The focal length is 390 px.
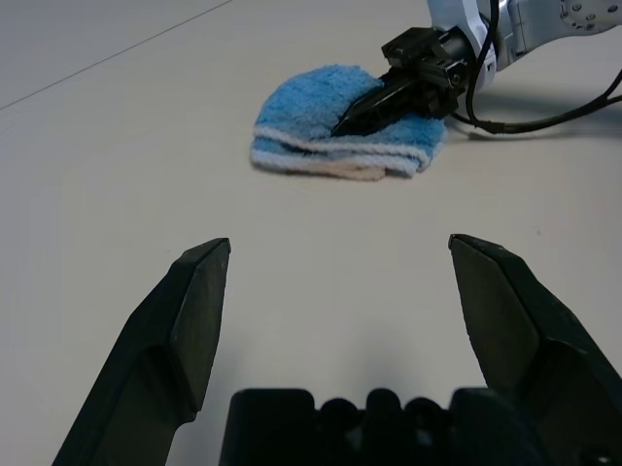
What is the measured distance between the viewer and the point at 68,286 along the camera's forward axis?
0.222m

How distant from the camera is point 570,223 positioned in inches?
10.34

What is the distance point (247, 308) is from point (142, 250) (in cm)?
8.3

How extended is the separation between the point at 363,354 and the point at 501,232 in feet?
0.441

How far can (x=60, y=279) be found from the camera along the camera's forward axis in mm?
226

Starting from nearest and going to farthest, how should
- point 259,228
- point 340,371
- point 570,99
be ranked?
point 340,371
point 259,228
point 570,99

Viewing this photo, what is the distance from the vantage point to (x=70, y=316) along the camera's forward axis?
0.207 meters

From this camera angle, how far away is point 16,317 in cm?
20.6

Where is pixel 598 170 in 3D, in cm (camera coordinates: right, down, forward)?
(23.0, -5.1, 30.7)

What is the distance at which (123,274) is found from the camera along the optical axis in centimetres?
22.8

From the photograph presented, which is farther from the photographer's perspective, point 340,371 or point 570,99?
point 570,99

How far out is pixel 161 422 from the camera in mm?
80

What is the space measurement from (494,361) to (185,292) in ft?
0.252

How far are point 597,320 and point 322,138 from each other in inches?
8.66

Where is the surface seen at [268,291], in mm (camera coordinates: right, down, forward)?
(-25, 33, 221)

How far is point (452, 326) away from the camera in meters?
0.204

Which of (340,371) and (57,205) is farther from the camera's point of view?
(57,205)

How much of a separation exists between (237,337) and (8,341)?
0.387 ft

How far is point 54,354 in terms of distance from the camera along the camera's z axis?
19.1cm

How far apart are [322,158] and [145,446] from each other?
25.6 cm

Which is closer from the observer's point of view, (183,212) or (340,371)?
(340,371)

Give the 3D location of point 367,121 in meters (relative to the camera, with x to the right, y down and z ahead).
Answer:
(0.045, -0.091, 0.311)

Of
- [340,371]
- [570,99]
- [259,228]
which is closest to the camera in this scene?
[340,371]
